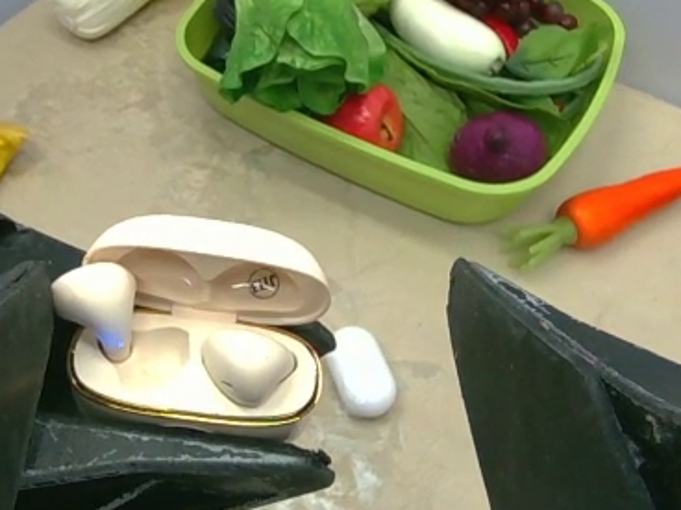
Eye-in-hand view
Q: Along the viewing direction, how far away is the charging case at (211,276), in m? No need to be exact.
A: 0.16m
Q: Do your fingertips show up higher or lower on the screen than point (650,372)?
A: higher
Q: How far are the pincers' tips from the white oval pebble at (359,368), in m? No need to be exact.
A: 0.38m
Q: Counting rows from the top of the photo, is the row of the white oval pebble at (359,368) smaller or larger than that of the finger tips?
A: larger
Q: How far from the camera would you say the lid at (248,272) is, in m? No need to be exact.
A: 0.16m
